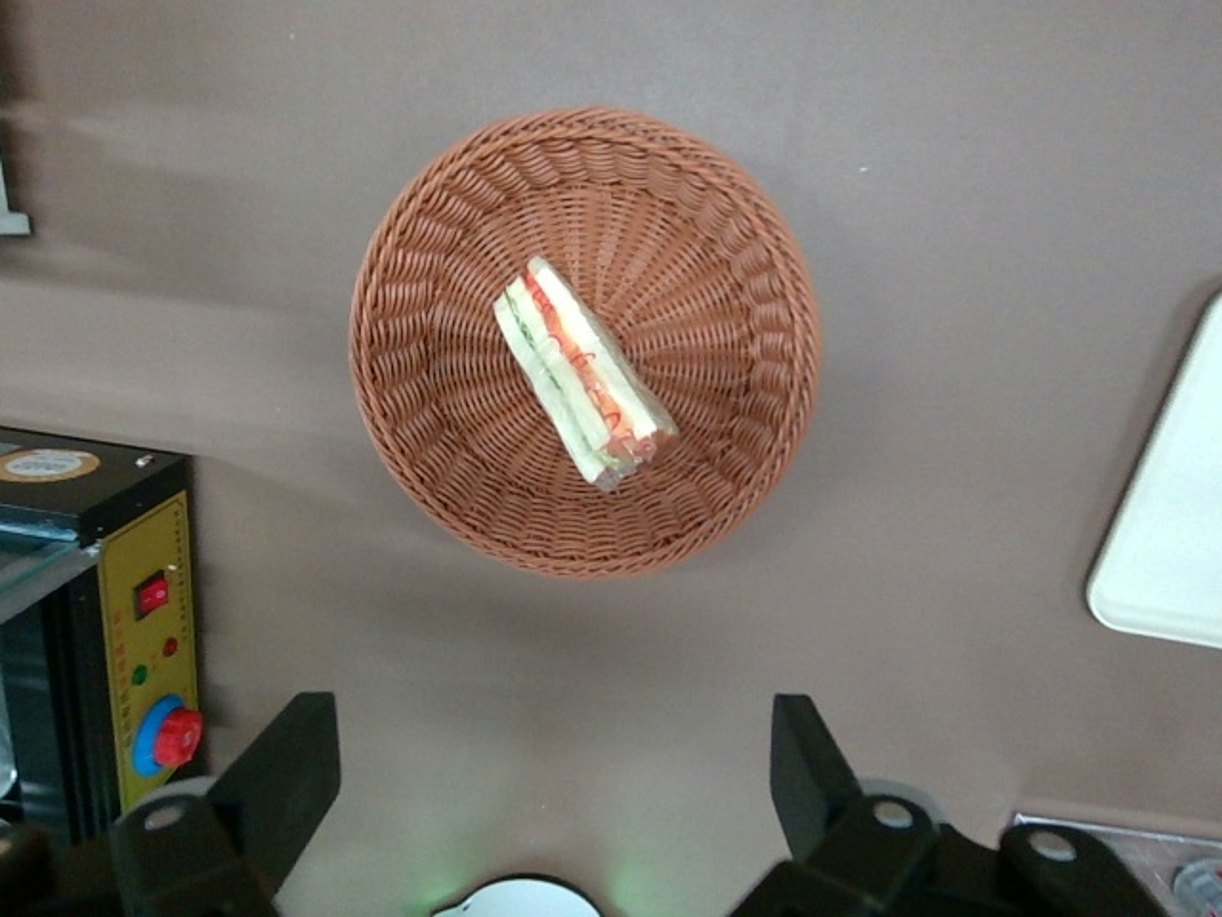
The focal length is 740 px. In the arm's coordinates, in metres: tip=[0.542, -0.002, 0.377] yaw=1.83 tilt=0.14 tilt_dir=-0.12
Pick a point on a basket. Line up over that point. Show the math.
Basket: pixel (716, 295)
Where the gripper would land: (615, 428)
Error right in the picture: about 0.062 m
Error up in the picture: about 0.063 m
Picture right, in the arm's axes = (cos(yaw), sin(yaw)) = (cos(1.83), sin(1.83)) = (-0.256, 0.967)
Picture up, in the arm's axes = (-sin(yaw), cos(yaw)) = (-0.967, -0.256)
Move = error right * picture right + error up * picture up = 0.062 * (-0.256, 0.967) + 0.063 * (-0.967, -0.256) = (-0.077, 0.044) m
Target = tip + move = (0.542, -0.002) + (-0.077, 0.044) = (0.465, 0.042) m
Distance to move = sqrt((-0.077)^2 + 0.044^2) = 0.089 m
Lined up before moving (within 0.02 m)? 0.089 >= 0.02, so no
